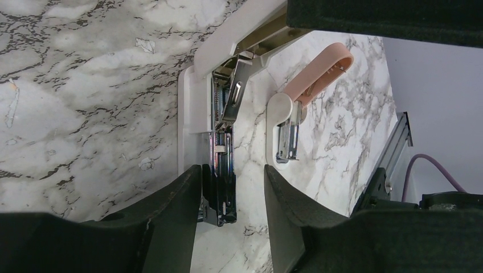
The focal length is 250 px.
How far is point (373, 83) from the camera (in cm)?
43.7
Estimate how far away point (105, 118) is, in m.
0.126
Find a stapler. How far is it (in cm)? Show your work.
Position in the image: (331, 63)
Edges: (266, 157), (333, 43)
Span in the image = sqrt((333 - 266)^2 + (157 - 43)^2) = 132 px
Physical span ≈ 10.4 cm
Distance = focal length * physical span / span in the image = 250 * 10.4 / 132 = 19.7 cm
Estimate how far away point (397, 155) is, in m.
0.515
